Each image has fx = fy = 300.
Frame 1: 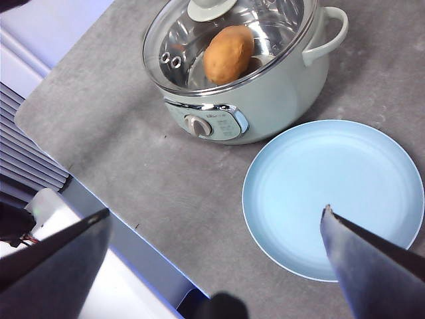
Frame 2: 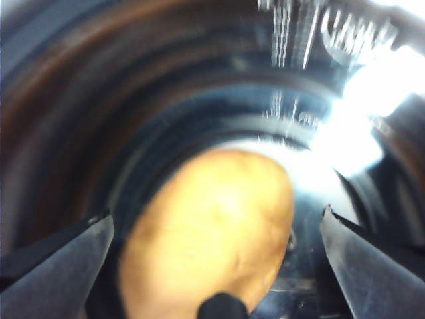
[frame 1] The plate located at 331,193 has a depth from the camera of 370 millimeters.
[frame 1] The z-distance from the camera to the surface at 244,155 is 449 millimeters.
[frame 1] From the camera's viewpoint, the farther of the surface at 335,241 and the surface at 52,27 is the surface at 52,27.
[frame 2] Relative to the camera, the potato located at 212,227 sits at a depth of 102 millimeters.
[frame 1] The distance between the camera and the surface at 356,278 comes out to 106 millimeters.
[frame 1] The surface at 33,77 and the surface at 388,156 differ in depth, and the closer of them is the surface at 388,156.
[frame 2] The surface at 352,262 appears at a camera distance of 108 millimeters.
